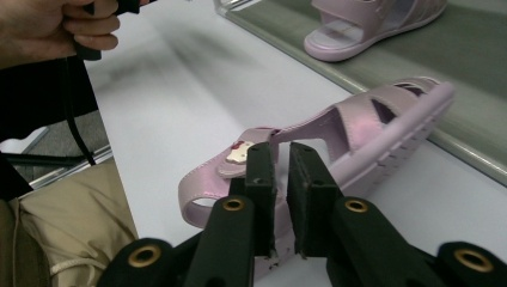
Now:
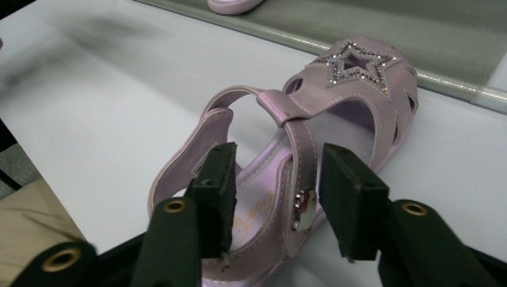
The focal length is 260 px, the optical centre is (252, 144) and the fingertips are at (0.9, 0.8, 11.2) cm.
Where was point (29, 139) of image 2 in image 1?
[116, 136]
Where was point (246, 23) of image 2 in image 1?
[336, 72]
